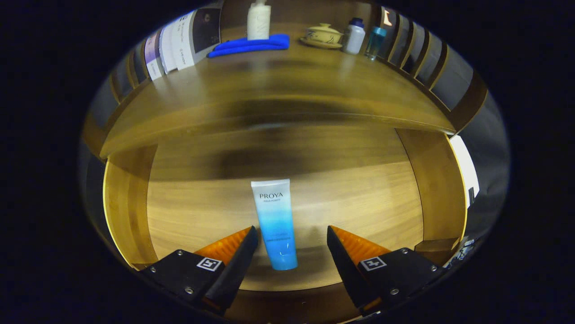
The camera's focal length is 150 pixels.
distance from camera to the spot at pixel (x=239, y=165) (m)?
Estimated at 0.188 m.
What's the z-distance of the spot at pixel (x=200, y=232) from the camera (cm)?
Somewhere near 15.1 cm.
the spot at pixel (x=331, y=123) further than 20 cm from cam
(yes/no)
no
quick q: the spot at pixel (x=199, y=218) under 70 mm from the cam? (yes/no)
no
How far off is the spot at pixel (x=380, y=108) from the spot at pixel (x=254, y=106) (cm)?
I get 10.5 cm.
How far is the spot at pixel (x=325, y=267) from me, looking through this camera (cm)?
14.9 cm or so.
